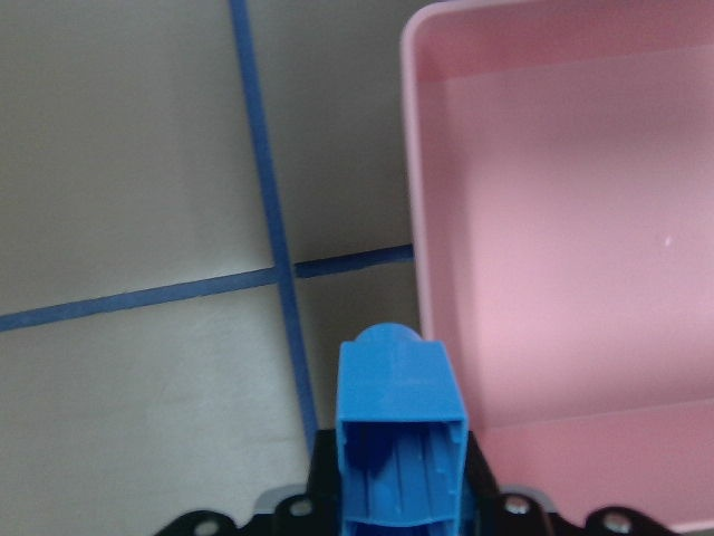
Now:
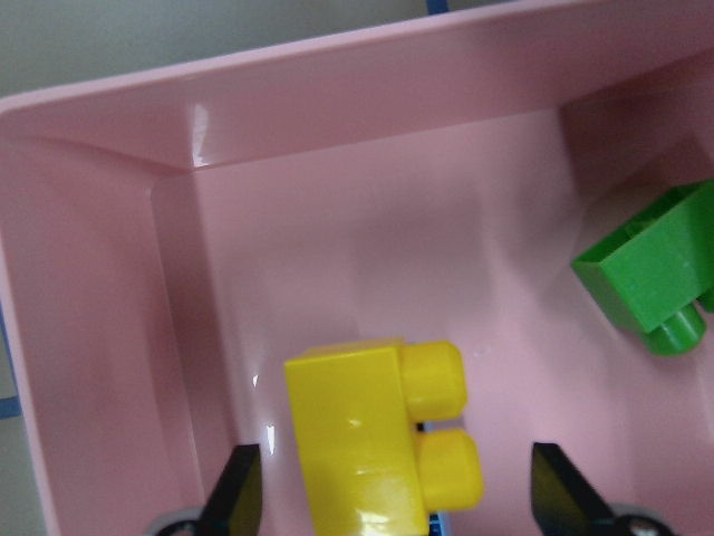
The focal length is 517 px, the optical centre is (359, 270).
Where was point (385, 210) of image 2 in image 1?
[587, 120]
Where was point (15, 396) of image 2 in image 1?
[265, 263]
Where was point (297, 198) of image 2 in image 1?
[516, 105]
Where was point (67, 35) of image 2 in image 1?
out of view
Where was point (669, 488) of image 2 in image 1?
out of view
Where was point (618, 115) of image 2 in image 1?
out of view
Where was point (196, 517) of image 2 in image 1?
on the gripper
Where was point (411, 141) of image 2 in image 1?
[614, 62]
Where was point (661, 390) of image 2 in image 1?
out of view
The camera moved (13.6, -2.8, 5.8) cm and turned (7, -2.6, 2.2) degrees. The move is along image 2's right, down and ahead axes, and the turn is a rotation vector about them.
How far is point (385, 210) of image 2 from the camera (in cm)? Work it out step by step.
In image 1: (587, 120)
Lens distortion: small
Without the rotation = (587, 120) rotated by (-7, 2.6, -2.2) degrees = (604, 175)
Shift in x = 604 - 385 = 219 px
Pixels from centre = 604 - 359 = 245 px
Depth = (focal length * move right - pixels from centre * move ahead) / shift = (517 * 13.6 - 245 * 5.8) / 219 = (7031.2 - 1421) / 219 = 5610.2 / 219 = 25.6 cm
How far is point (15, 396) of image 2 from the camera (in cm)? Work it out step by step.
In image 1: (265, 263)
Lens distortion: small
Without the rotation = (265, 263) rotated by (-7, 2.6, -2.2) degrees = (290, 329)
Shift in x = 290 - 15 = 275 px
Pixels from centre = 290 - 359 = -69 px
Depth = (focal length * move right - pixels from centre * move ahead) / shift = (517 * 13.6 - (-69) * 5.8) / 275 = (7031.2 - (-400.2)) / 275 = 7431.4 / 275 = 27.0 cm
